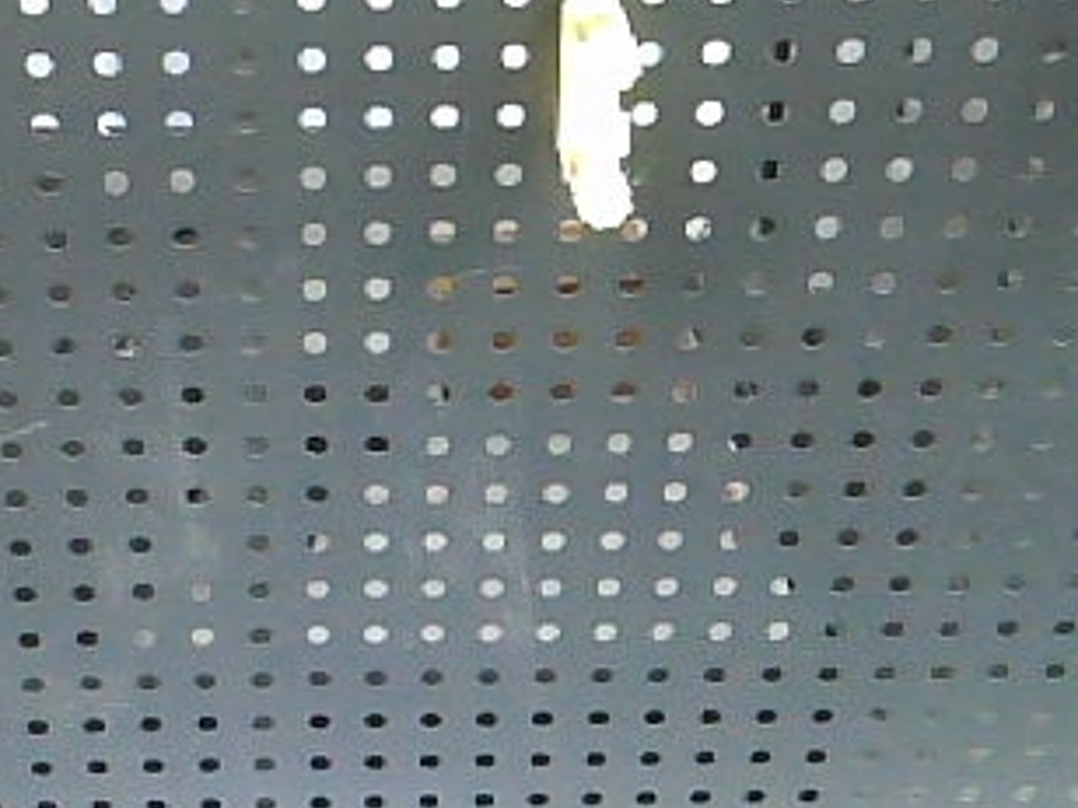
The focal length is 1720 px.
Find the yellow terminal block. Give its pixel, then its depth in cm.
(593, 131), 36.7 cm
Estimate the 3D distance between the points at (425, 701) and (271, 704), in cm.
4.3
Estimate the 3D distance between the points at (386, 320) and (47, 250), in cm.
8.6
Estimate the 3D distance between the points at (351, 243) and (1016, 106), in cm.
16.3
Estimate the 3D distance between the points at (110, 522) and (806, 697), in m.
0.204
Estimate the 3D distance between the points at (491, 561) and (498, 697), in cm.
4.9
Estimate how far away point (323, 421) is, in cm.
44.7
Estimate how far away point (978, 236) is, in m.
0.428
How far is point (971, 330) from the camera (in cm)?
44.0
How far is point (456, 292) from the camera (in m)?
0.430
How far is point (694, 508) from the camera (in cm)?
45.7
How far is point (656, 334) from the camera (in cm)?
43.4
